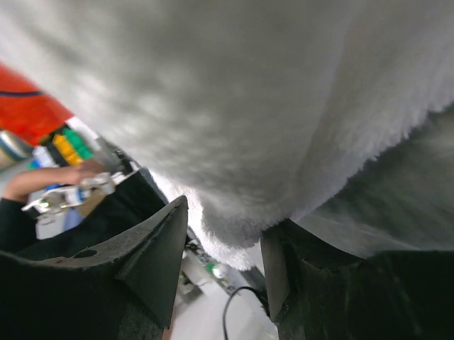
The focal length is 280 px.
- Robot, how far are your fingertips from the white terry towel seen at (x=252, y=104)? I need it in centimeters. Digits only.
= 10
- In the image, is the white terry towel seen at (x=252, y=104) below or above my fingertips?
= above
